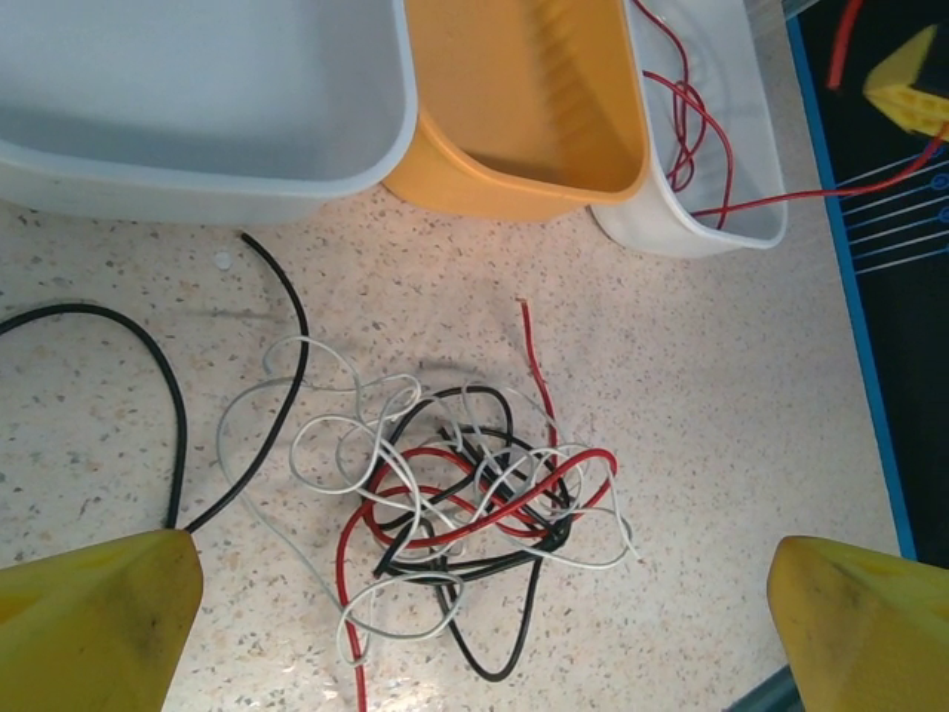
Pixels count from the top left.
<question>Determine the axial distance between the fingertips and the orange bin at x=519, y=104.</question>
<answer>approx. 0.321 m</answer>
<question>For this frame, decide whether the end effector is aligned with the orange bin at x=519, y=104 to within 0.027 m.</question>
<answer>no</answer>
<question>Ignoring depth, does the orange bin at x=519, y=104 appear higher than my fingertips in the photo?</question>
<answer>yes</answer>
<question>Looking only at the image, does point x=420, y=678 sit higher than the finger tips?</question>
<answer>no</answer>
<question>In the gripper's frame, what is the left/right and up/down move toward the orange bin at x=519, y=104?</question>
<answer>right: 0.021 m; up: 0.049 m</answer>
